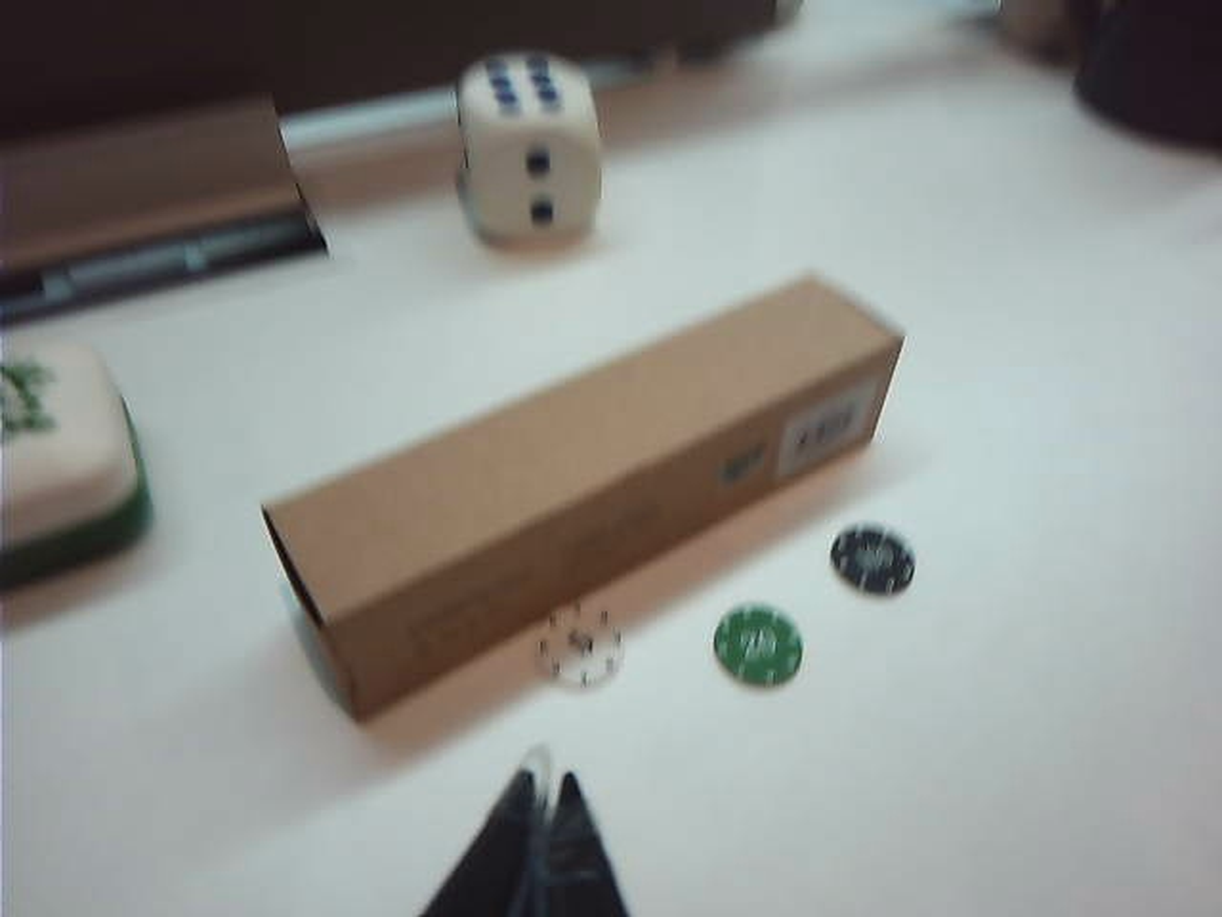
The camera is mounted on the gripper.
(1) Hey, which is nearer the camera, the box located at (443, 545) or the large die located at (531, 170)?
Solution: the box
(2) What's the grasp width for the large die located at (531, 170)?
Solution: 8.3 centimeters
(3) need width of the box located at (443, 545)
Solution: 8.8 centimeters
